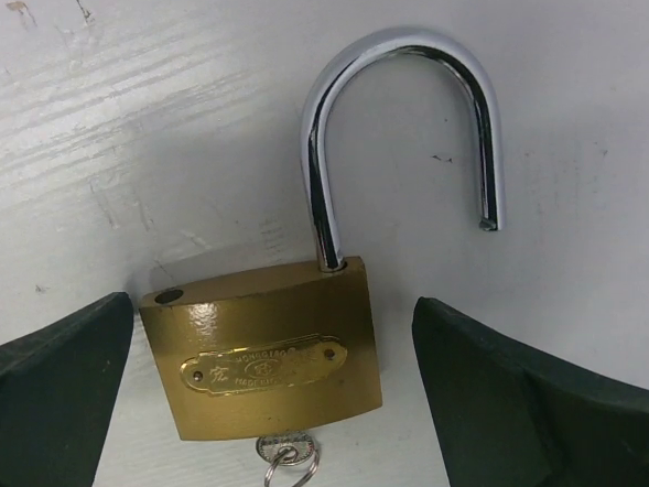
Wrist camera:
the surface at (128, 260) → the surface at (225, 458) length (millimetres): 84
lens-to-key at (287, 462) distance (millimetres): 177
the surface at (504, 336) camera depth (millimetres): 108
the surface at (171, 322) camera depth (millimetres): 135
